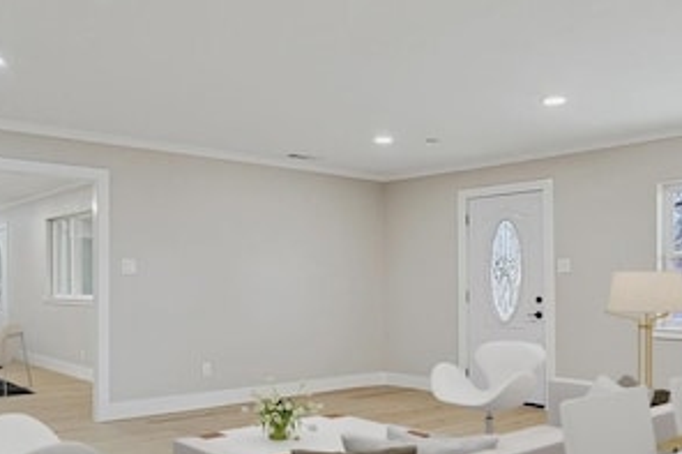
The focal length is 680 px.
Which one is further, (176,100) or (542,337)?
(542,337)

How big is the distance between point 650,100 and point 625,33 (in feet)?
4.59

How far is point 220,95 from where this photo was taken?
4.67 meters

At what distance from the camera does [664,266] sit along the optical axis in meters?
5.61

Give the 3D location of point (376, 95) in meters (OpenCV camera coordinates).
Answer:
(0.24, -0.85, 4.62)

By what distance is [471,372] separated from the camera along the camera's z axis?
6.94m

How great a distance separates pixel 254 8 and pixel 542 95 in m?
2.23

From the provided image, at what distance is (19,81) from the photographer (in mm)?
4356

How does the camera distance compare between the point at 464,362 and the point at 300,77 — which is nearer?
the point at 300,77

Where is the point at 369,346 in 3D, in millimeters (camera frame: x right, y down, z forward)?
(337, 1396, 7762)

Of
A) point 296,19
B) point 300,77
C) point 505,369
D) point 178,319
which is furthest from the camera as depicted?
point 178,319

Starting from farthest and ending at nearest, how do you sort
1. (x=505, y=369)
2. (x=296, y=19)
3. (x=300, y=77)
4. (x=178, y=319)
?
(x=178, y=319) > (x=505, y=369) > (x=300, y=77) > (x=296, y=19)

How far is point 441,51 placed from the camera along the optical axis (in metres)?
3.77

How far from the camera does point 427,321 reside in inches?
293

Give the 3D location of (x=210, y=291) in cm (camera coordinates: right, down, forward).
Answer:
(-123, 63, 650)

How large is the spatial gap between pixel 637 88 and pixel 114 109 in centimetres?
357

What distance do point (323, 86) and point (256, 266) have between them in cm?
286

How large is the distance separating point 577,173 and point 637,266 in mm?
1018

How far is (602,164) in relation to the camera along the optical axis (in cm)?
603

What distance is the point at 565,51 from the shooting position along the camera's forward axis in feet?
12.3

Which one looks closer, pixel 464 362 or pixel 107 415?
pixel 107 415

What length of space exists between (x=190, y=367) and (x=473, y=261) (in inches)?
119

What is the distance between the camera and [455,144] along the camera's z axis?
615cm
